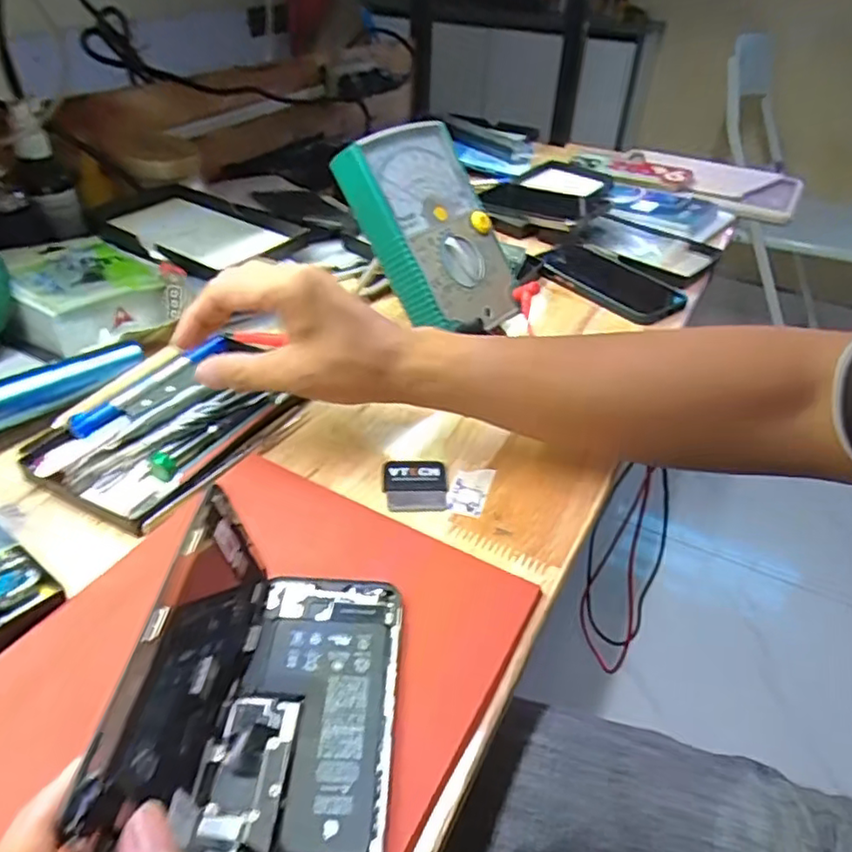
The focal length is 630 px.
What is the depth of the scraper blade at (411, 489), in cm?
38.6
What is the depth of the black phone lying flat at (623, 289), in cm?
61.6
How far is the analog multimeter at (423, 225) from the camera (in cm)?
49.2
